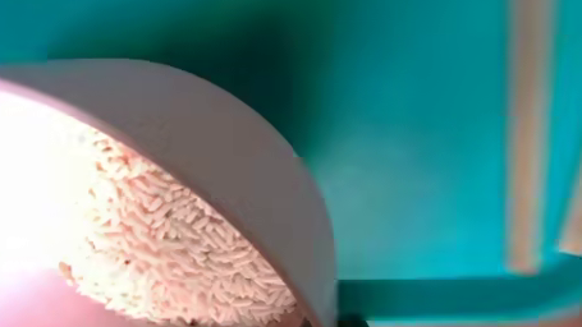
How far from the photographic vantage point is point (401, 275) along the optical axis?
165mm

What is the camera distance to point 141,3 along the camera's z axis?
0.13 m

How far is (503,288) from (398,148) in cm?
7.9

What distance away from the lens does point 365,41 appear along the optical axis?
4.84 inches

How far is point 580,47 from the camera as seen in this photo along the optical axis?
11.5 centimetres

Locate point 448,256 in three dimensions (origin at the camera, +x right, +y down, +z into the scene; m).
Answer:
(0.062, 0.037, 0.157)

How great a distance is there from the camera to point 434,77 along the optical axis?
125 mm

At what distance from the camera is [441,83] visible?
12.5 centimetres

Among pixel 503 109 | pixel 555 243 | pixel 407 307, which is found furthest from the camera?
pixel 407 307

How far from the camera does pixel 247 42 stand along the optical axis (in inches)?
5.09

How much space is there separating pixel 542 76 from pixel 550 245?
0.07 m

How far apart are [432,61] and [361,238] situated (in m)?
0.07

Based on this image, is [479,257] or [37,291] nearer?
[37,291]

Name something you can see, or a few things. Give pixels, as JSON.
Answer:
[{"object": "pale pink-white bowl", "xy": [220, 144]}]

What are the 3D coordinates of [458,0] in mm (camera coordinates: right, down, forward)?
(47, -46, 114)

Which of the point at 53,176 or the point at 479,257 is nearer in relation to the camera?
the point at 53,176

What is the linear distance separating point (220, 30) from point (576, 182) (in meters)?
0.13

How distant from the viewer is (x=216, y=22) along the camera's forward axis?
128 mm
